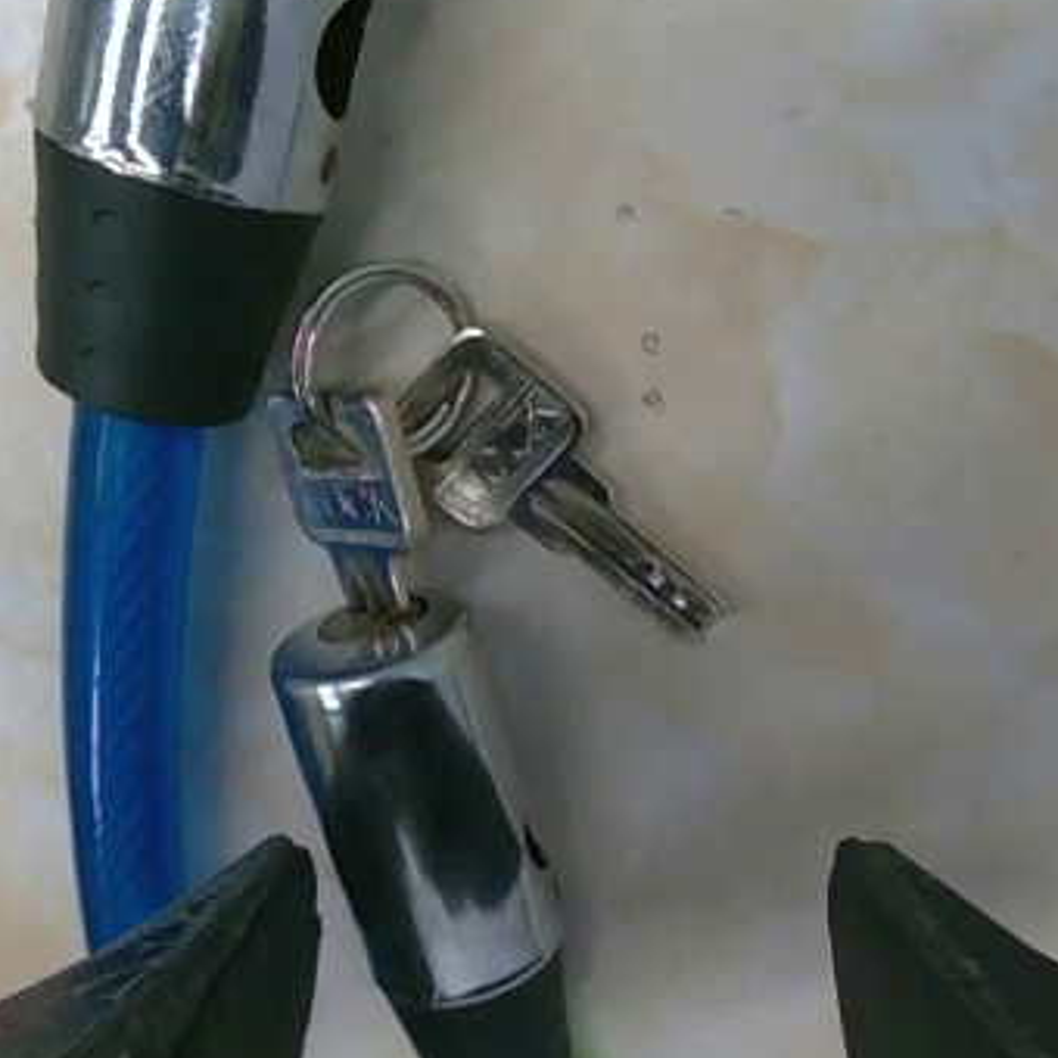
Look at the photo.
From the image, estimate how long the silver key located at (356, 486) really is.
0.9 inches
Not the length, the width: how wide is the silver key located at (356, 486)?
0.5 inches
Estimate the camera's range to the cylinder located at (381, 683).
5.2 inches
Tell me the distance from the viewpoint to the silver key located at (356, 486).
5.3 inches
